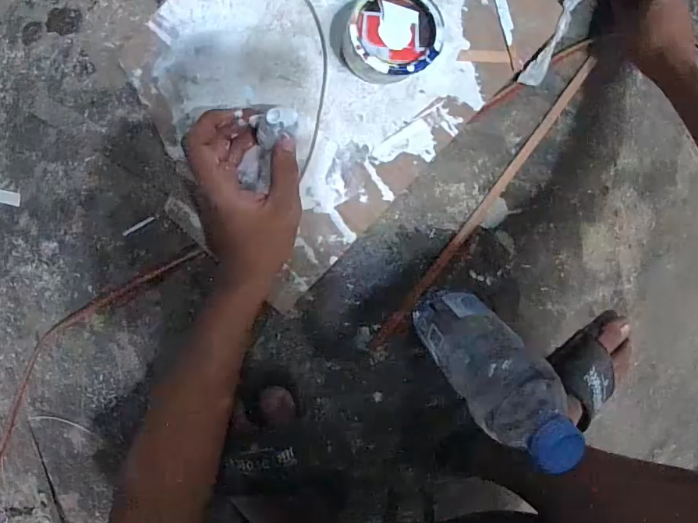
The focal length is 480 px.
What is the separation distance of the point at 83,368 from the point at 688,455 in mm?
968

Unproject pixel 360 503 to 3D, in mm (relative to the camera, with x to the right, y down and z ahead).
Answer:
(12, 297, 534)

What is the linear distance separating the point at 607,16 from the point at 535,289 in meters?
0.320

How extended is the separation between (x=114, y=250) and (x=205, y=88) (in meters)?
0.172

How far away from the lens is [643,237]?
1.681 feet

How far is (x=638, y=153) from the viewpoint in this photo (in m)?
0.476

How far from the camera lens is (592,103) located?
0.450 meters

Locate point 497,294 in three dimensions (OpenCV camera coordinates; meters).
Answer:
(0.155, 0.036, 0.486)

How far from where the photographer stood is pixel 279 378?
0.470 metres

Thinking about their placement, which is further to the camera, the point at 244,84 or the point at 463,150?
the point at 463,150

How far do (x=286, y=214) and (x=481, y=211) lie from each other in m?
0.205

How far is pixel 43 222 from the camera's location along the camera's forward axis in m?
0.393

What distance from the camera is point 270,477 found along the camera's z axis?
500 mm

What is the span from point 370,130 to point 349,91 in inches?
1.56

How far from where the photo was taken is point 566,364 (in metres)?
0.502

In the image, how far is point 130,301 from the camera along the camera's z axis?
0.429 meters

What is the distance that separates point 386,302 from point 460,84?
0.220m

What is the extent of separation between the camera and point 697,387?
0.621 metres

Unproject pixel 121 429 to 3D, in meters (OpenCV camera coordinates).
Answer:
(-0.250, 0.185, 0.461)
